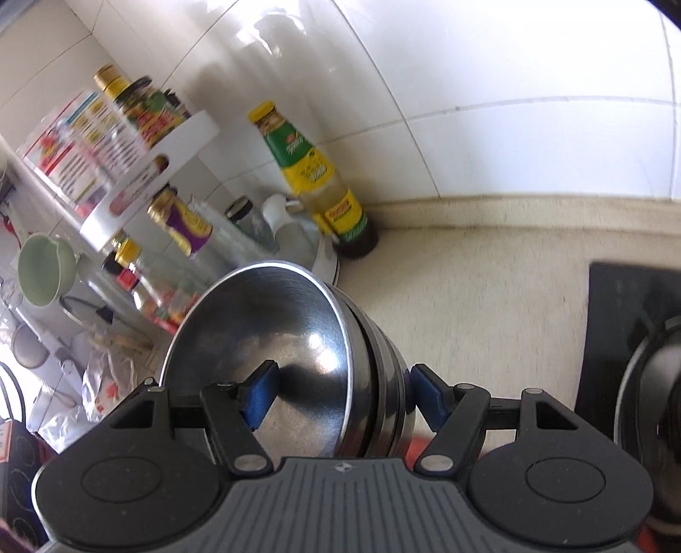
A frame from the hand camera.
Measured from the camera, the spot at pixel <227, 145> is 52cm away.
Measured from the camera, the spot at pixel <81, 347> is 57cm away.
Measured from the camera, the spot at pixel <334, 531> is 4cm away.
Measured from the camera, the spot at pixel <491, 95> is 26cm away.
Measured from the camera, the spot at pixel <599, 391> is 21cm away.
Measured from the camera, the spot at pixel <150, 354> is 65cm away.
